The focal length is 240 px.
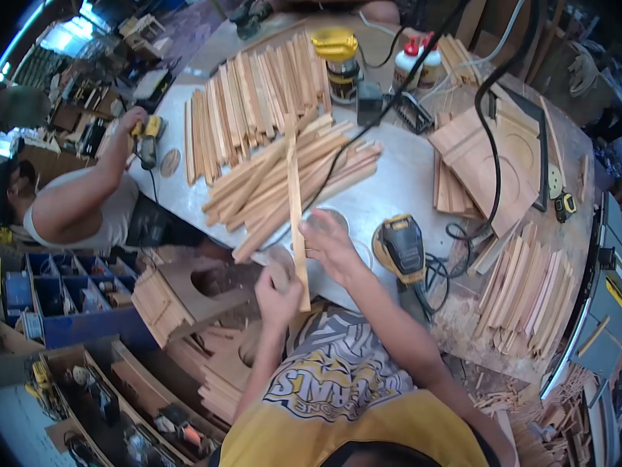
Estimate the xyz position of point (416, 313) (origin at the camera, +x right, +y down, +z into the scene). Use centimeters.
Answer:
(22.7, 17.1, 46.3)

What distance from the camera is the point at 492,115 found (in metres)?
0.491

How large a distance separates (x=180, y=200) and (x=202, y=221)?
13.3 centimetres

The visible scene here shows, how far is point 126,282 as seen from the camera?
4.184 ft

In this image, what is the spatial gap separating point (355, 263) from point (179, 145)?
75.0cm

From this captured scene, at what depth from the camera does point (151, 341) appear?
0.997 m

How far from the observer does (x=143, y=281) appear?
1031 millimetres

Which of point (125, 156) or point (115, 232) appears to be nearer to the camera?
point (125, 156)

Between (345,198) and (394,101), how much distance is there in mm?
319

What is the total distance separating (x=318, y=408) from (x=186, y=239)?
3.032 ft

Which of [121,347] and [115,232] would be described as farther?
[121,347]

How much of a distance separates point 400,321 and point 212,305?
3.361ft

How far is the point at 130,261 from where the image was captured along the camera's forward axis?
5.403ft

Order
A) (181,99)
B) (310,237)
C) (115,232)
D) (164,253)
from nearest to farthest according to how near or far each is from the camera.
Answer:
(310,237) → (115,232) → (181,99) → (164,253)

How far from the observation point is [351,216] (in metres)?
0.579

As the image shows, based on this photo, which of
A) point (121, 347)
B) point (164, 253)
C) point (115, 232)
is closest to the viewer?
point (115, 232)

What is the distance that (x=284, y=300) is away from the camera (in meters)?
0.385

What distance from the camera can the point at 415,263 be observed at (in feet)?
1.357

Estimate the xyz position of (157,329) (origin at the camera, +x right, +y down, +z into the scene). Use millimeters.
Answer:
(-822, 495, 1003)

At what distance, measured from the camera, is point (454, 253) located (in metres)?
0.514

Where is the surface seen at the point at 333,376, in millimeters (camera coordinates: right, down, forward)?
(30, 197, 289)

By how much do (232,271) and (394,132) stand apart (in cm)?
133.3

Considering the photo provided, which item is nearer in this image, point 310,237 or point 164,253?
point 310,237
